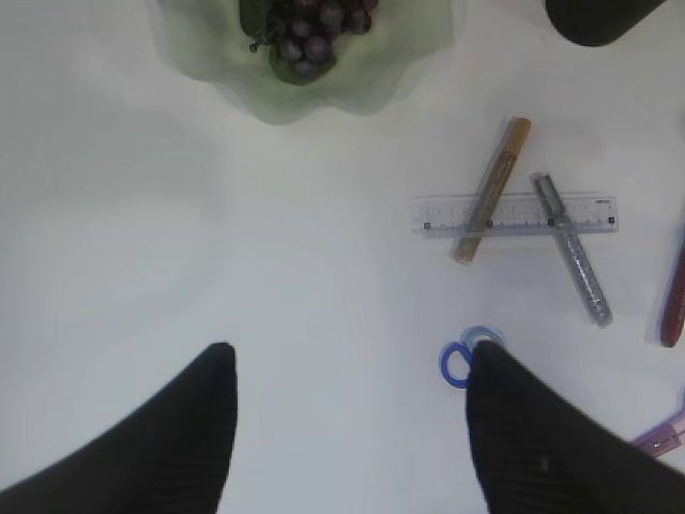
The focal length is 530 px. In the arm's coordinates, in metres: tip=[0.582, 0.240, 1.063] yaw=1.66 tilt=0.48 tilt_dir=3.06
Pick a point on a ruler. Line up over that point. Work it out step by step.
Ruler: pixel (439, 216)
Where the gripper would land: (313, 317)
Gap right in the picture ≈ 0.102 m
Gap up in the picture ≈ 0.082 m
Picture right, in the arm's axes = (cos(yaw), sin(yaw)) = (cos(1.66), sin(1.66)) = (-0.089, 0.996)
Picture up, in the arm's axes = (-sin(yaw), cos(yaw)) = (-0.996, -0.089)
Move = gap right × picture right + gap up × picture up = 0.102 × (-0.089, 0.996) + 0.082 × (-0.996, -0.089) = (-0.091, 0.094) m
New position = tip + move = (0.582, 0.240) + (-0.091, 0.094) = (0.491, 0.334) m
Distance to move = √((-0.091)² + 0.094²) = 0.131 m
Already lined up (within 0.02 m)? 0.131 ≥ 0.02, so no
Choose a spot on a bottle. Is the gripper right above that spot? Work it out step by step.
Bottle: pixel (589, 21)
Where the gripper would land: (313, 317)
Gap right in the picture ≈ 0.218 m
Gap up in the picture ≈ 0.241 m
Picture right, in the arm's axes = (cos(yaw), sin(yaw)) = (cos(1.66), sin(1.66)) = (-0.089, 0.996)
Picture up, in the arm's axes = (-sin(yaw), cos(yaw)) = (-0.996, -0.089)
Move = gap right × picture right + gap up × picture up = 0.218 × (-0.089, 0.996) + 0.241 × (-0.996, -0.089) = (-0.259, 0.196) m
New position = tip + move = (0.582, 0.240) + (-0.259, 0.196) = (0.323, 0.436) m
Distance to move = √((-0.259)² + 0.196²) = 0.325 m
Lined up (within 0.02 m)? 0.325 ≥ 0.02, so no
